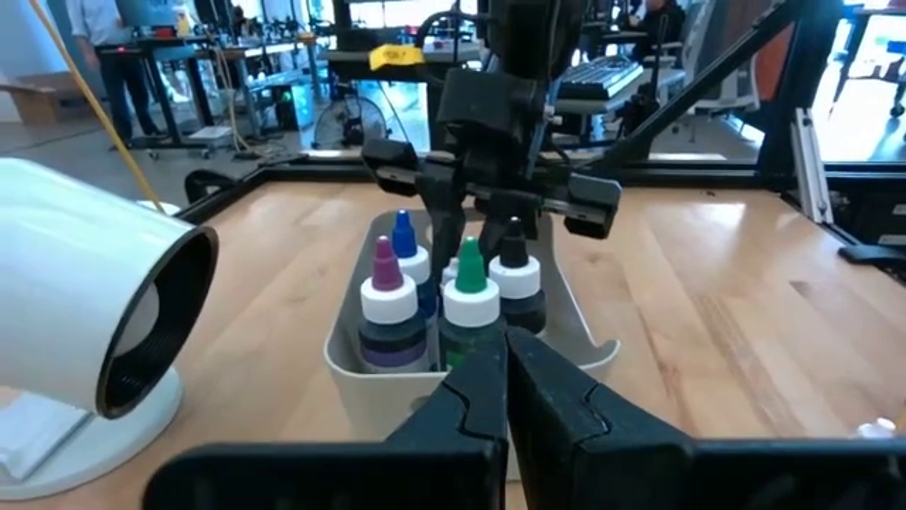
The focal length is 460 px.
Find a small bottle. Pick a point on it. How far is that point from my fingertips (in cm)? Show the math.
Where the fingertips would meet: at (499, 340), depth: about 11.0 cm
Small bottle: at (391, 325), depth: about 22.8 cm
Ahead = object depth - fingertip depth = 22.8 - 11.0 = 11.8 cm
Right of the fingertips: about -4.2 cm
Down from the fingertips: about 1.3 cm
Total distance = sqrt(ahead^2 + right^2 + down^2) = sqrt(11.8^2 + (-4.2)^2 + 1.3^2) = 12.6 cm
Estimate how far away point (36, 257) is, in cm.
19.8
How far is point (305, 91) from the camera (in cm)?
444.3
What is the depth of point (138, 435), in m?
0.264
